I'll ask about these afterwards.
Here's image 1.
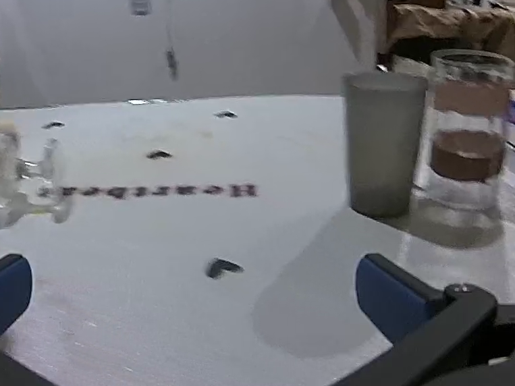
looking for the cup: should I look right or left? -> Right
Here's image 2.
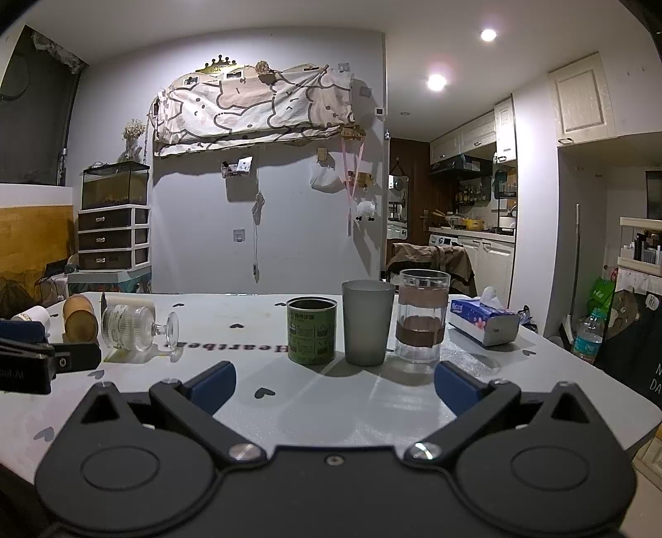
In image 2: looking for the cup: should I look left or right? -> Left
